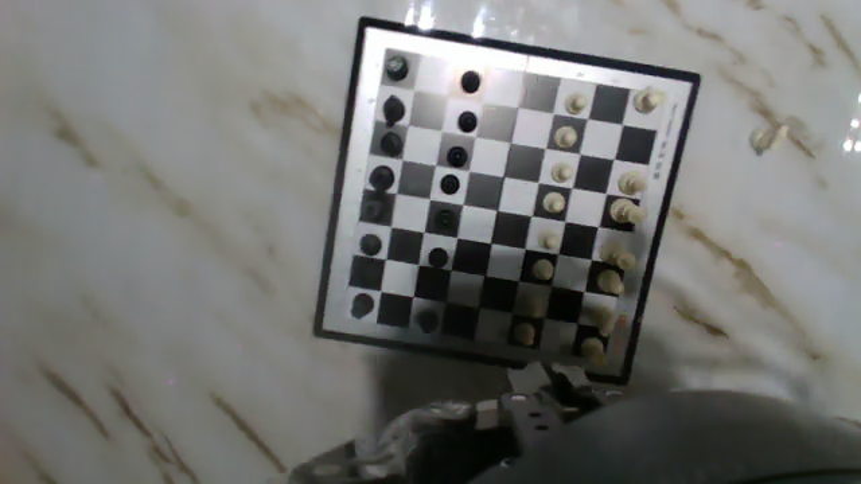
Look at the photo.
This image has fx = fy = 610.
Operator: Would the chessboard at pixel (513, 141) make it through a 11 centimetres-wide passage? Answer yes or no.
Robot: no
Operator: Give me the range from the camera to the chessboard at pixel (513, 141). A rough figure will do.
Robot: 15 inches
